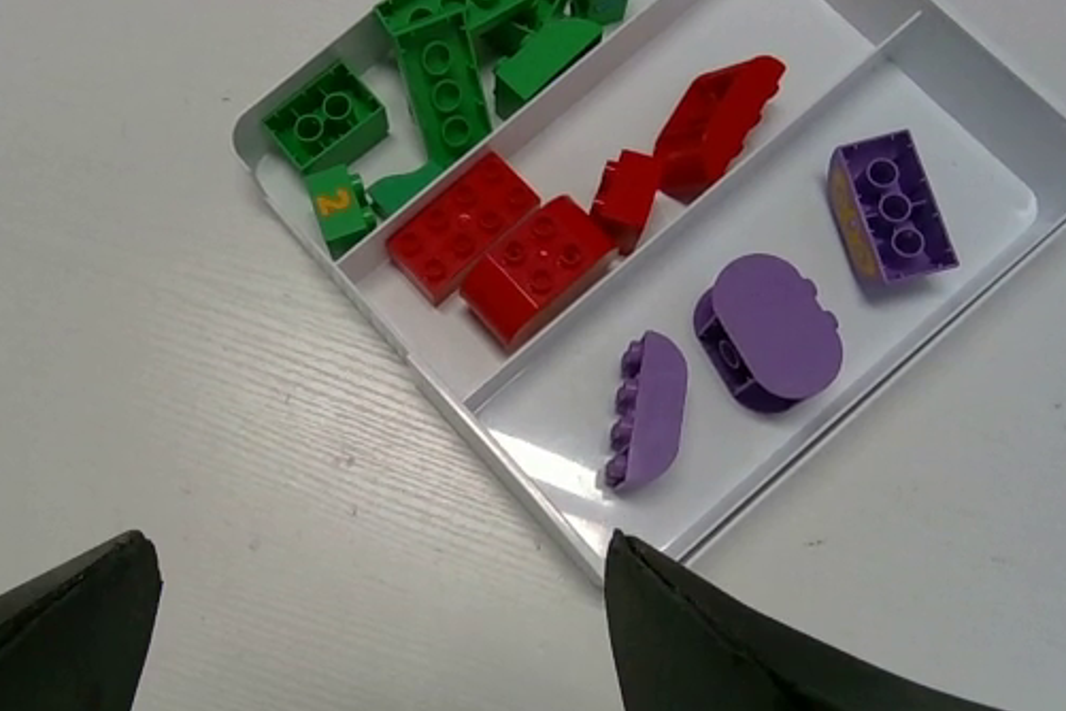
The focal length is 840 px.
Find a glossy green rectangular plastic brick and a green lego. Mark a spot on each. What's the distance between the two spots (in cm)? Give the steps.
Glossy green rectangular plastic brick: at (437, 54), depth ≈ 36.1 cm
Green lego: at (332, 122), depth ≈ 37.3 cm
Offset across the image ≈ 5.3 cm
Depth offset = 37.3 - 36.1 = 1.2 cm
Total distance = √(offset across the image² + depth offset²) = √(5.3² + 1.2²) = 5.4 cm
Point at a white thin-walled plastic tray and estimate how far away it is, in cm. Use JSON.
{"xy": [879, 62], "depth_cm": 37.1}
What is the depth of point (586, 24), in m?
0.36
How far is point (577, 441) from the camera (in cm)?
36.5
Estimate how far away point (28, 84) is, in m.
0.41
